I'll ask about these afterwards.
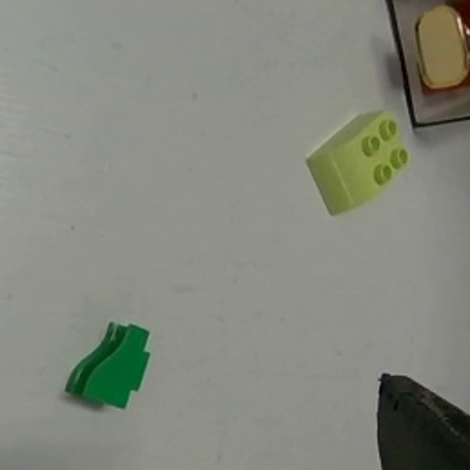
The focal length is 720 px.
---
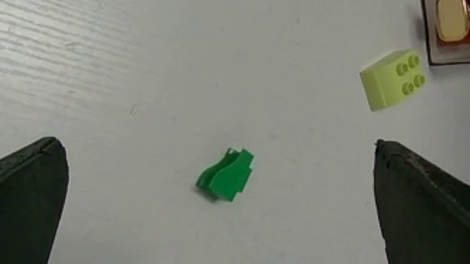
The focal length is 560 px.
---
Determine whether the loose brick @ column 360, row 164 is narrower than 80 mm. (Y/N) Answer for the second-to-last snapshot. Y
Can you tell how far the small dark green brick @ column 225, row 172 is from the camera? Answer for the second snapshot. about 328 mm
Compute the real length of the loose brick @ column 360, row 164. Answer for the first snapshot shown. about 51 mm
